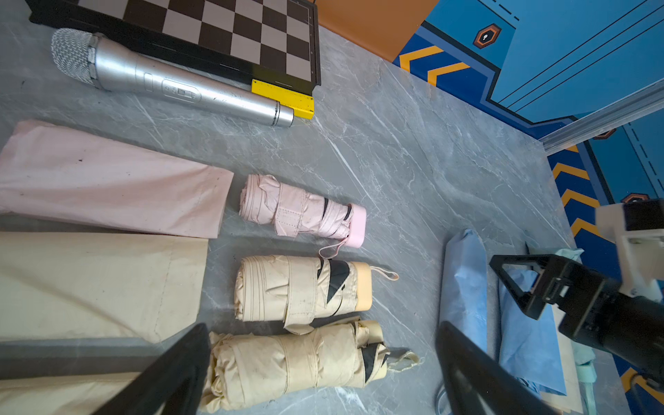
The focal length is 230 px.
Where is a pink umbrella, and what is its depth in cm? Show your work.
Location: (301, 209)
Opposite edges: (294, 237), (310, 192)
Apparent size = √((310 - 294)² + (237 - 192)²) = 48 px
Physical size ≈ 5.2 cm
Distance = focal length · physical size / apparent size = 230 · 5.2 / 48 = 24.9 cm
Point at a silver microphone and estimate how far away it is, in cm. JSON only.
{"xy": [172, 82], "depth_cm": 25.2}
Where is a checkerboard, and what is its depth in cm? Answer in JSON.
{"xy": [215, 25], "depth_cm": 29.2}
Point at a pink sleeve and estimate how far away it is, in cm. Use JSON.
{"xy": [107, 183], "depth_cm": 21.6}
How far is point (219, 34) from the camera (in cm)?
29.1
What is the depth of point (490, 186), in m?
0.509
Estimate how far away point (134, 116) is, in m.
0.258
